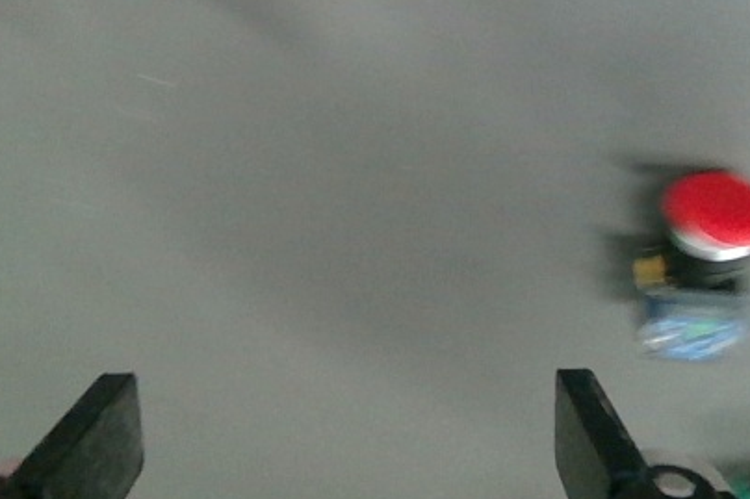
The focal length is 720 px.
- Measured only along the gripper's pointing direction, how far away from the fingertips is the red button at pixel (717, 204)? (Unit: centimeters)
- 10.8 centimeters
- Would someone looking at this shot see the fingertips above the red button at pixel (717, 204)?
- no
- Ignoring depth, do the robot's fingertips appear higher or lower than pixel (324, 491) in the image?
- higher
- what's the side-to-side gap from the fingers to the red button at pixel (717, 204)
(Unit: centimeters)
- right 13.1 centimeters
